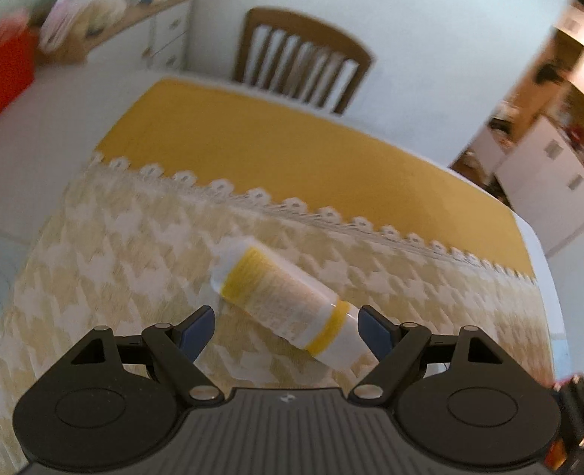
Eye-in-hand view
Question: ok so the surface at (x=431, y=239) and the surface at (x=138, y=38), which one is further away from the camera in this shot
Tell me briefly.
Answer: the surface at (x=138, y=38)

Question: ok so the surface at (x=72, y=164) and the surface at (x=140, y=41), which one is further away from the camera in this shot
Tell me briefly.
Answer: the surface at (x=140, y=41)

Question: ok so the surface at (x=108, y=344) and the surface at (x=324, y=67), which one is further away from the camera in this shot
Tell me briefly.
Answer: the surface at (x=324, y=67)

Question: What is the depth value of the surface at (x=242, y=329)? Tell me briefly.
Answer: The surface at (x=242, y=329) sits about 185 mm away.

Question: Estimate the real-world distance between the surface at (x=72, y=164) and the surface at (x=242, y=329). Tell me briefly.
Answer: My estimate is 226 mm.

